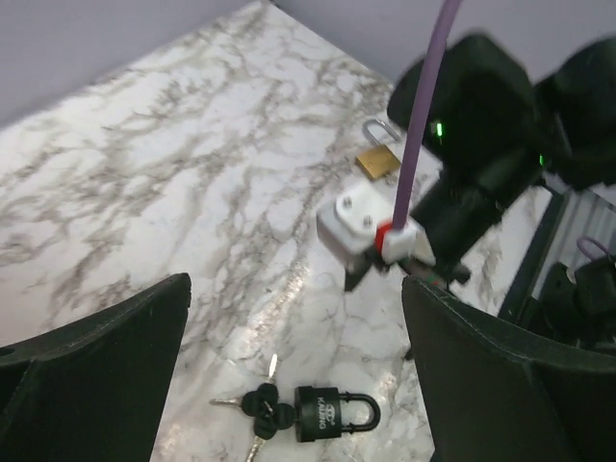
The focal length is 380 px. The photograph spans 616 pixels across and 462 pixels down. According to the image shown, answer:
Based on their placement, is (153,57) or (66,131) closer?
(66,131)

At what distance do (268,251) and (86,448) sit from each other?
1.432 feet

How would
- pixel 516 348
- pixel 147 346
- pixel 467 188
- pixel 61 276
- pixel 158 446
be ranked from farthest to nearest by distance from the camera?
pixel 61 276
pixel 158 446
pixel 467 188
pixel 147 346
pixel 516 348

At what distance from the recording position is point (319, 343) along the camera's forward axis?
47.4cm

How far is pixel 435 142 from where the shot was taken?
0.238m

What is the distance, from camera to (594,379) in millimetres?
48

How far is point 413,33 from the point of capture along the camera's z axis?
70.6cm

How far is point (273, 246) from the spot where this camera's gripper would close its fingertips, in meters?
0.377

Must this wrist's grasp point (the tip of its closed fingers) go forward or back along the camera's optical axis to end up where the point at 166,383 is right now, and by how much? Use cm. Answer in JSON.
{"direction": "back", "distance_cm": 2.3}

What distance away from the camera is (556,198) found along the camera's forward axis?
699mm

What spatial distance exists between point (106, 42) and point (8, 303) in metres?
0.404

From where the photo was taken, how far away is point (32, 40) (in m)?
0.486

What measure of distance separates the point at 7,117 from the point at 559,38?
824 millimetres

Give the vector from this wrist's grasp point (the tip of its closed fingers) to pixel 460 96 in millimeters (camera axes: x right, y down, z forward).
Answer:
(93, -99, 67)

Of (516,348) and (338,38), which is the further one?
(338,38)

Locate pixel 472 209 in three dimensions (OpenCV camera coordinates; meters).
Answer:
(0.117, -0.019, 0.273)

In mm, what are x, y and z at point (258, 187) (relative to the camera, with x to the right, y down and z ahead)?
(-78, -72, 565)

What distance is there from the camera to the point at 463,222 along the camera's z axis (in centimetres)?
27.6

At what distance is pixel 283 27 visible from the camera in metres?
0.762

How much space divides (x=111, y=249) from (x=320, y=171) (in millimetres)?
322

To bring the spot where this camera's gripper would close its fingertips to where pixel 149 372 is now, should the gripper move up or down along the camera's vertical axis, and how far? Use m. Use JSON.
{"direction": "down", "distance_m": 0.023}

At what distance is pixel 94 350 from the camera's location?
8.5 centimetres

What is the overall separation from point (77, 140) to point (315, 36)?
1.634ft

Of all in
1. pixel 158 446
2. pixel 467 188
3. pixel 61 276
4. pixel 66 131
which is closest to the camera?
pixel 467 188

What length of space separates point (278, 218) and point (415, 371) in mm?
277

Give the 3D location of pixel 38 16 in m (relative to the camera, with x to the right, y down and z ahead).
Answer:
(-0.345, -0.277, 0.473)

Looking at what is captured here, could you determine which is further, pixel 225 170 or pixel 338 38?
pixel 338 38
